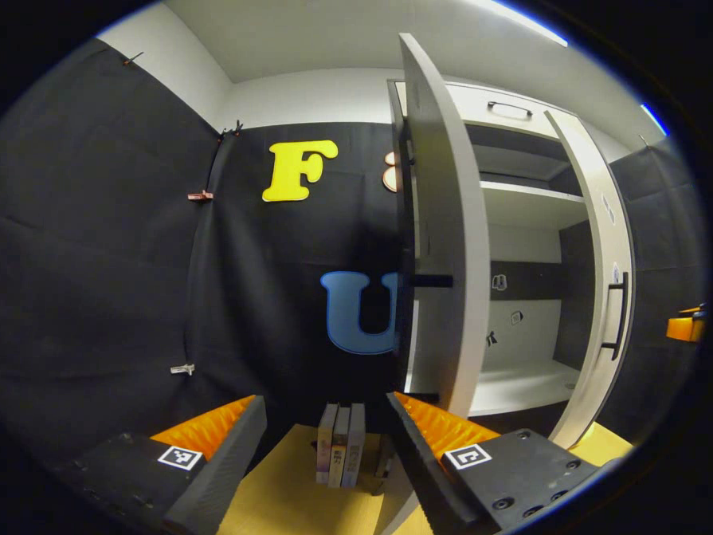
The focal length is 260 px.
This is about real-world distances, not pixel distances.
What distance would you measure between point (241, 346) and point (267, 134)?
1.019 m

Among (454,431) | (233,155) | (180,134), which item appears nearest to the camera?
(454,431)

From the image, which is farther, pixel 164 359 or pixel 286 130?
pixel 286 130

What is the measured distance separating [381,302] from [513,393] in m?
0.546

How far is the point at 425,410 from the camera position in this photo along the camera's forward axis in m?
0.116

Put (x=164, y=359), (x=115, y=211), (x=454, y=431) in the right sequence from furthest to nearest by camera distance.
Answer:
(x=164, y=359) → (x=115, y=211) → (x=454, y=431)

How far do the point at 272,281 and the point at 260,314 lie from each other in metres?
0.136

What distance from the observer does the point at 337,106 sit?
3.379ft

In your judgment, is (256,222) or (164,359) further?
(256,222)

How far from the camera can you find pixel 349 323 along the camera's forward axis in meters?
0.839

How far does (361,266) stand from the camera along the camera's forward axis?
87.7 centimetres

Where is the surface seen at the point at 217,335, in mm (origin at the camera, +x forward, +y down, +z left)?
(725, 254, 458)

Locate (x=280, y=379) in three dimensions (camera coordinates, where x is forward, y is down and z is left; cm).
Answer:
(75.1, 42.9, 24.6)

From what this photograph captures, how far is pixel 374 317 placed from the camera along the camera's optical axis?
0.844 meters

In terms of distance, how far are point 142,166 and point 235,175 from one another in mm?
414

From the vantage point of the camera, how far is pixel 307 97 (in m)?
1.043

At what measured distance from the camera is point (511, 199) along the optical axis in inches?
18.11

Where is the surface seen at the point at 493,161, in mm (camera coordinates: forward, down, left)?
(564, -325, -379)

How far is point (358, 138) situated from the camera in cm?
99.2

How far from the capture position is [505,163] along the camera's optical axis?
558mm

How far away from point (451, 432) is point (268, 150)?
115.5 centimetres

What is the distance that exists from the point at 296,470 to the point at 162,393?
0.462m

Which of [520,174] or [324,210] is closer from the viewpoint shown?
[520,174]
